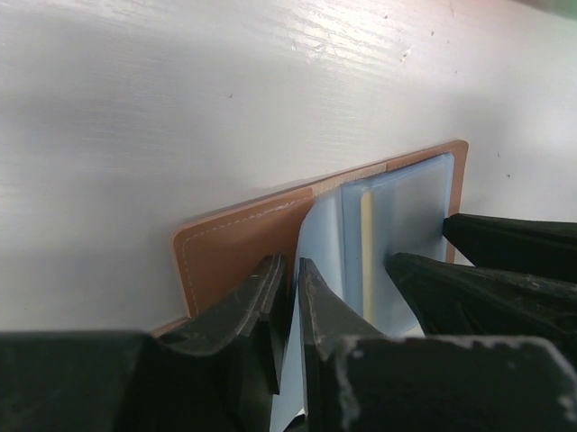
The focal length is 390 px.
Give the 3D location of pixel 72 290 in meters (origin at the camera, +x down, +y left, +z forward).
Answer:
(0.024, 0.069, 0.128)

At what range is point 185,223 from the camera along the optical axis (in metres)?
0.140

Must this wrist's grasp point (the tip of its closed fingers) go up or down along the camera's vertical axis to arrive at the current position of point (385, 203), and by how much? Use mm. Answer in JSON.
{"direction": "up", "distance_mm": 24}

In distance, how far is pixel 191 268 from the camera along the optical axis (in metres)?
0.143

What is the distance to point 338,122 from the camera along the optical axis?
0.158m

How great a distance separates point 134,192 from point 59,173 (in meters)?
0.021

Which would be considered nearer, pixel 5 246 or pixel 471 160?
pixel 5 246

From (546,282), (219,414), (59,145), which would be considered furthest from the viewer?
(546,282)

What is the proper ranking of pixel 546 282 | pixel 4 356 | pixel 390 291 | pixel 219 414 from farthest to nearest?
pixel 390 291, pixel 546 282, pixel 219 414, pixel 4 356

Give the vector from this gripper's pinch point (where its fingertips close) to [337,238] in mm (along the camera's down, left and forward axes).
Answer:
(-9, -21, 23)

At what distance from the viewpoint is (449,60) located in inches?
6.97

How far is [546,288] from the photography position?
13.5 centimetres

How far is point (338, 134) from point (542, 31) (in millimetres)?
142

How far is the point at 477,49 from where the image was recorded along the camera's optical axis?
0.184m

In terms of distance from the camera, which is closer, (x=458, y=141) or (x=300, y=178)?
(x=300, y=178)

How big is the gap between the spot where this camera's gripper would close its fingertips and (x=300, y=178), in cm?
3.5

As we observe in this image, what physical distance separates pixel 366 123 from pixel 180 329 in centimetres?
11.9

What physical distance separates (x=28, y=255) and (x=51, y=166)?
0.028m

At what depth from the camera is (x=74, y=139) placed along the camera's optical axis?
113 millimetres

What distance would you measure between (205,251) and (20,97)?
7.1 cm

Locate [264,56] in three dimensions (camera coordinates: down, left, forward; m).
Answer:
(-0.054, 0.008, 0.132)

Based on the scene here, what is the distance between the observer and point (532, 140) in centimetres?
23.9

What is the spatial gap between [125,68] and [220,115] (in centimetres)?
3.1

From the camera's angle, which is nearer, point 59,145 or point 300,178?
point 59,145

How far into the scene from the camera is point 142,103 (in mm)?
119

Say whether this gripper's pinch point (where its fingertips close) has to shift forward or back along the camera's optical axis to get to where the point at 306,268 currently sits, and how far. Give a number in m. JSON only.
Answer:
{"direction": "back", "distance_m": 0.024}

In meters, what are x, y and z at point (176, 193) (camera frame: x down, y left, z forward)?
(-0.008, 0.038, 0.134)
